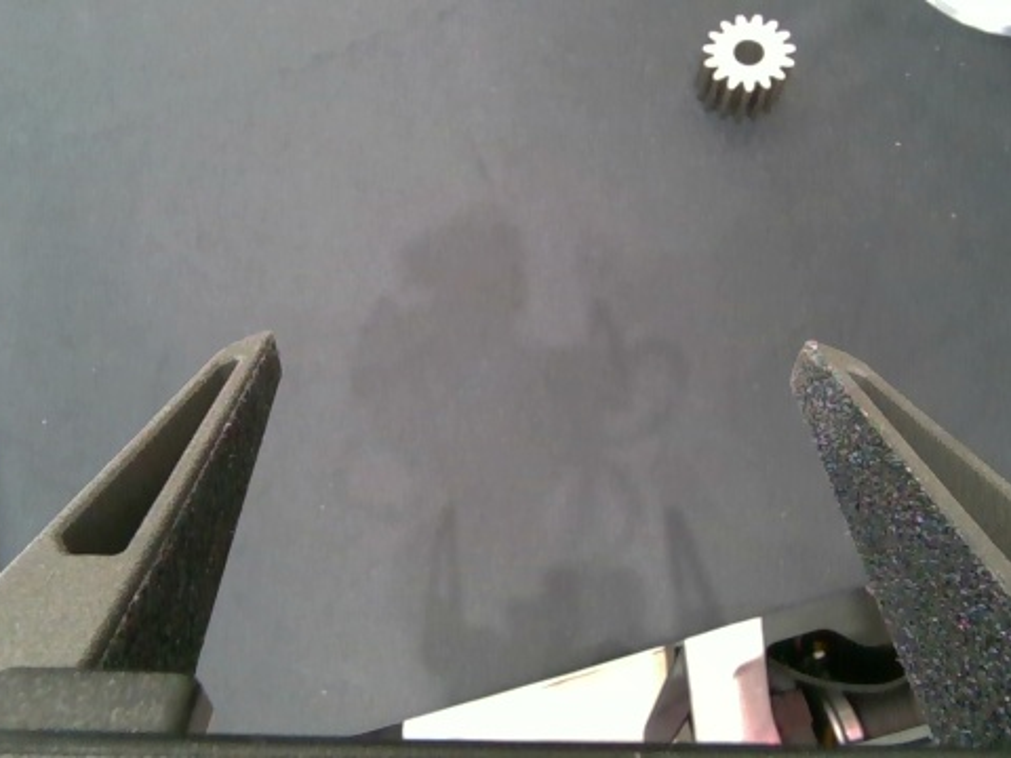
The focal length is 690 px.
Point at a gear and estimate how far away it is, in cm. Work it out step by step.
Position in the image: (744, 55)
Edge pixels: (705, 50), (781, 79)
Size in pixels = √((781 - 705)² + (79 - 50)²) = 81 px
Physical size ≈ 3.9 cm
Distance from the camera = focal length × physical size / size in pixels = 690 × 3.9 / 81 = 33.2 cm
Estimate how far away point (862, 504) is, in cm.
10.3
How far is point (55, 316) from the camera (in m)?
0.366
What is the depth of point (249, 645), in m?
0.319
